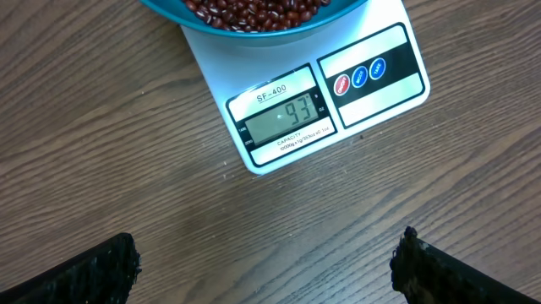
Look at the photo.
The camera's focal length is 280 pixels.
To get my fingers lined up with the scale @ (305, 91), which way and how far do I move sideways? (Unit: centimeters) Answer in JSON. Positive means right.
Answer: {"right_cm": 2.5}
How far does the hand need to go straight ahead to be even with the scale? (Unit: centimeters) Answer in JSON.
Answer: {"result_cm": 13.0}
